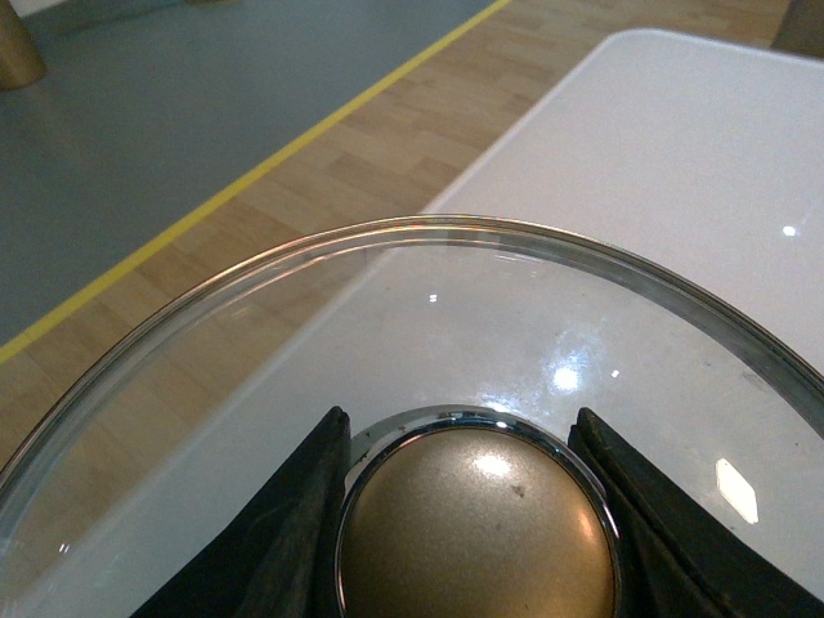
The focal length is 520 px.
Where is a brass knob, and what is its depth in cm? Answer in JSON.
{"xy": [477, 528], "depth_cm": 7.6}
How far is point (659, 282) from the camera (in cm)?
16.6
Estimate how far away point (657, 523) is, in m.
0.069
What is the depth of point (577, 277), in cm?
18.3
